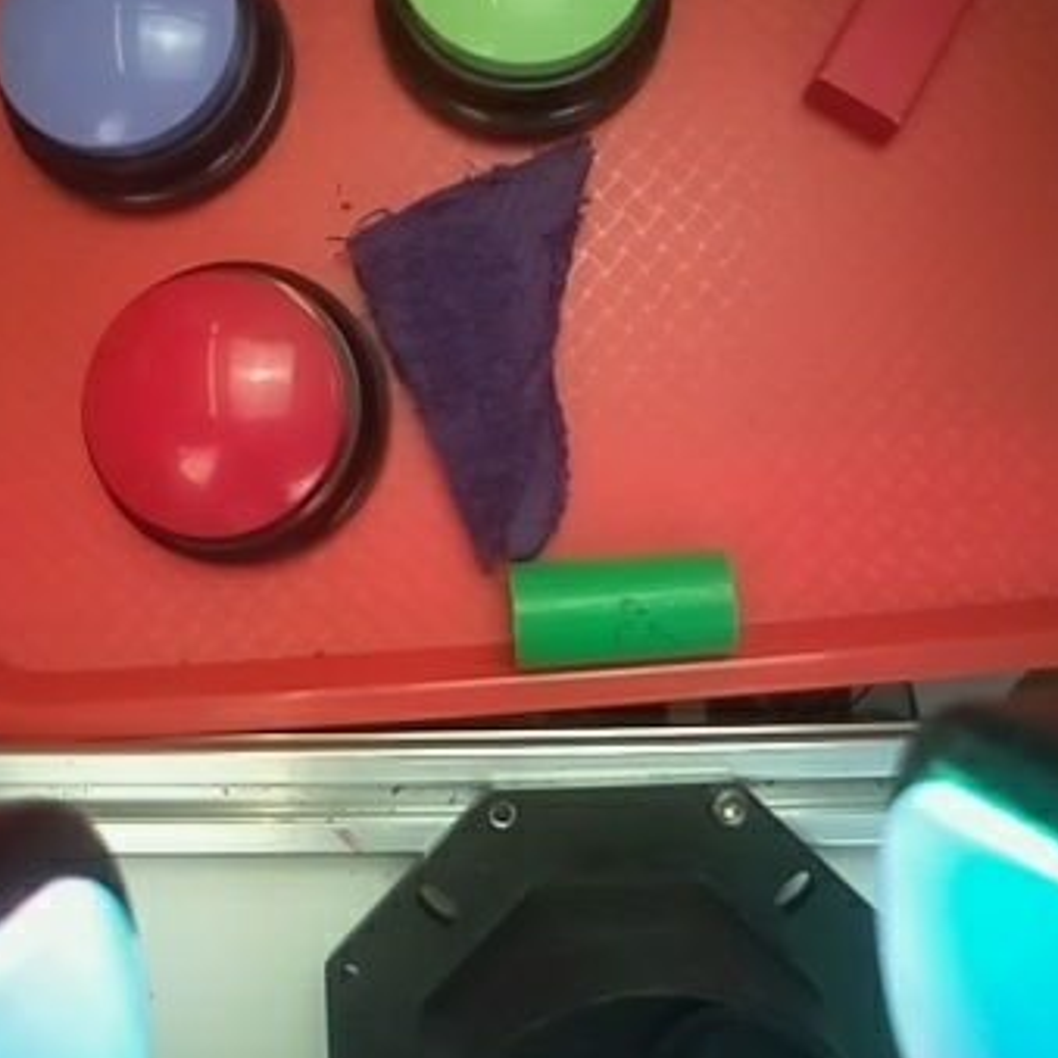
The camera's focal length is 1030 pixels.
Is this statement false or true: the purple button at (132, 48) is not to the right of the dark purple fuzzy rag?

true

Does nudging the dark purple fuzzy rag on its left side, as the camera sees it, move it farther or closer, relative to the red-domed button at (226, 407)?

farther

If the arm must grab whichever item is horizontally nearer the left edge of the image, which does it take, the green cylinder at (622, 613) or the red-domed button at (226, 407)?

the red-domed button

